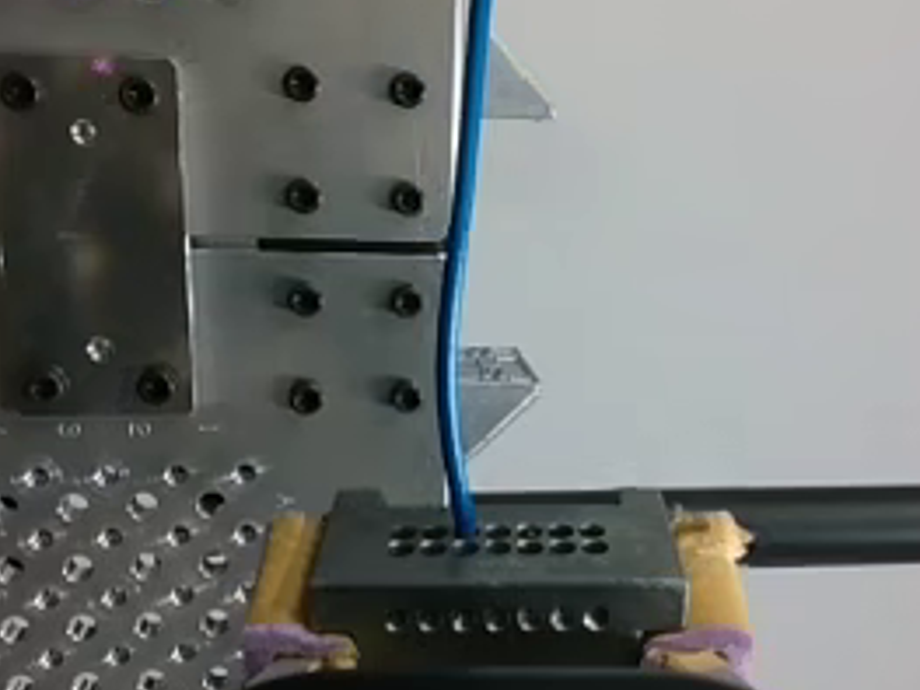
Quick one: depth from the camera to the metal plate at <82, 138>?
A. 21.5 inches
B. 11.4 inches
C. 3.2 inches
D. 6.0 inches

B

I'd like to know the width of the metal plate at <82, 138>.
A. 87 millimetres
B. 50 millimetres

B

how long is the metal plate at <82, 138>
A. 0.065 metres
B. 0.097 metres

B

